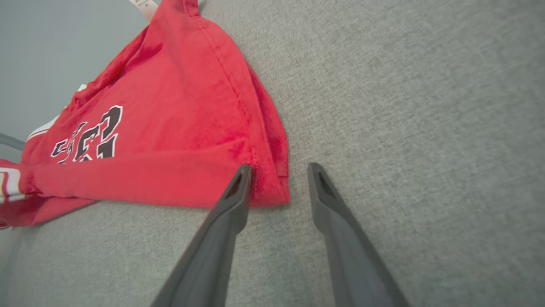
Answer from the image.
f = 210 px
Input: Tell me which of pixel (x=216, y=68) and pixel (x=41, y=235) sits nearer to the lens.
Output: Pixel (x=216, y=68).
Input: What's the depth to pixel (x=52, y=144)? Measure in cm.
Output: 26.6cm.
Input: Work out how far pixel (x=247, y=206) is from the camera's viewpoint. Measure in cm.
Output: 8.8cm.
Input: What's the as-the-crow-flies distance from pixel (x=216, y=68) to pixel (x=41, y=235)? Measure in cm.
Output: 25.8cm.
Input: Measure pixel (x=247, y=206) to pixel (x=354, y=199), straight line. Measure in cm.
Output: 4.5cm.
Input: Pixel (x=401, y=281) to pixel (x=310, y=241), how far? Measure in cm.
Output: 3.5cm.
